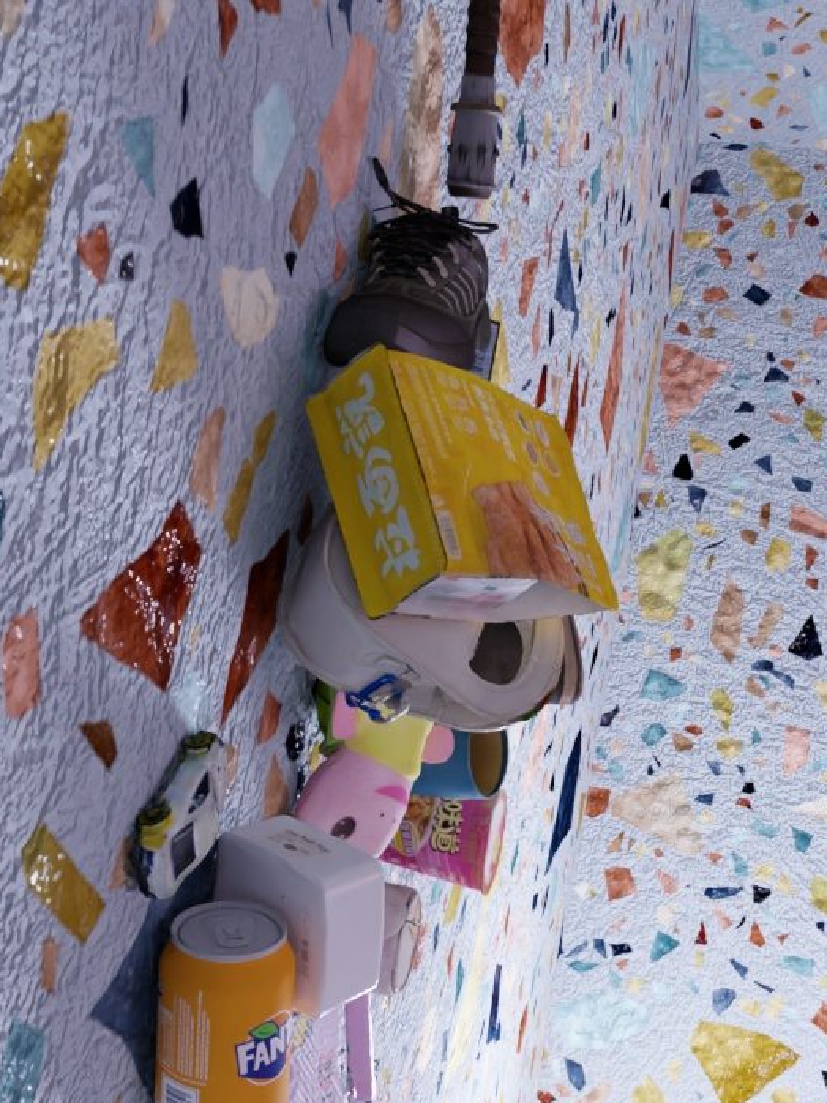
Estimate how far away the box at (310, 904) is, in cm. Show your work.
Opposite edges: (300, 821), (300, 1012)
Actual size parallel to the image plane ≈ 12.0 cm
Size in the image = 1012 - 821 = 191 px
Focal length ≈ 1450 px
Distance from the camera = focal length × actual size / size in the image = 1450 × 12.0 / 191 = 91.1 cm
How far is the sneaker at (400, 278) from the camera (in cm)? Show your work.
Opposite edges: (373, 158), (371, 347)
Actual size parallel to the image plane ≈ 13.5 cm
Size in the image = √((373 - 371)² + (347 - 158)²) = 189 px
Distance from the camera = focal length × actual size / size in the image = 1450 × 13.5 / 189 = 103.6 cm
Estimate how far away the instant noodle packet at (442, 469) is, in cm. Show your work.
Opposite edges: (309, 402), (617, 604)
Actual size parallel to the image plane ≈ 24.8 cm
Size in the image = √((617 - 309)² + (604 - 402)²) = 368 px
Distance from the camera = focal length × actual size / size in the image = 1450 × 24.8 / 368 = 97.7 cm
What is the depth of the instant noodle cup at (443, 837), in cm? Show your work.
Opposite edges: (382, 855), (501, 854)
Actual size parallel to the image plane ≈ 10.8 cm
Size in the image = √((501 - 382)² + (855 - 854)²) = 119 px
Distance from the camera = focal length × actual size / size in the image = 1450 × 10.8 / 119 = 131.6 cm
